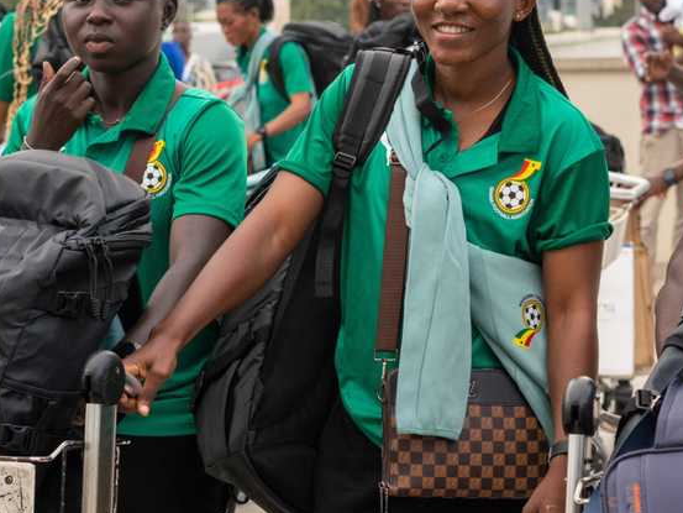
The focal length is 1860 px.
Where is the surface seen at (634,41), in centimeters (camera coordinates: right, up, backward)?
(216, 159, -1364)

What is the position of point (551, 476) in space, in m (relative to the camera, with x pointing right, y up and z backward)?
(0.38, -0.39, -3.30)

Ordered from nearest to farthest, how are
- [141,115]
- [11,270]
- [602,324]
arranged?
[11,270]
[141,115]
[602,324]

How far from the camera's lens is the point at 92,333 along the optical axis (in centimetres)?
332

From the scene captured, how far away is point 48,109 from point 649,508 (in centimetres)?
180

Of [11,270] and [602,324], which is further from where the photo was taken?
[602,324]

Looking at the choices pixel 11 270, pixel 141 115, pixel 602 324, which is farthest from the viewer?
pixel 602 324

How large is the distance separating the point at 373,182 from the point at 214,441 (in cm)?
59

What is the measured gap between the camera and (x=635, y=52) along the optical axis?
527 inches

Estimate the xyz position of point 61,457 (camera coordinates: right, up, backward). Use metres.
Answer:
(-0.48, -0.34, -3.19)

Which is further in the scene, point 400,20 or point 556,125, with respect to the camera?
point 400,20

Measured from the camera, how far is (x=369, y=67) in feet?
11.6

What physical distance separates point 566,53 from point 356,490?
664 inches

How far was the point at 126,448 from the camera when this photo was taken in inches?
152

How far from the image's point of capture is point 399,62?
3553 millimetres

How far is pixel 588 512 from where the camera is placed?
2760 millimetres

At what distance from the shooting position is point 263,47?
10.2 metres

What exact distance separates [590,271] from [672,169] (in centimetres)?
459

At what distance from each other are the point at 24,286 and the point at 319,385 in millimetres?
625

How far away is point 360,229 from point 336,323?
0.20 m

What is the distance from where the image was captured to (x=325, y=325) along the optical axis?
3.54 meters

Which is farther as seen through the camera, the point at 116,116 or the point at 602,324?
the point at 602,324

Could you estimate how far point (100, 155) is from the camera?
3896 millimetres
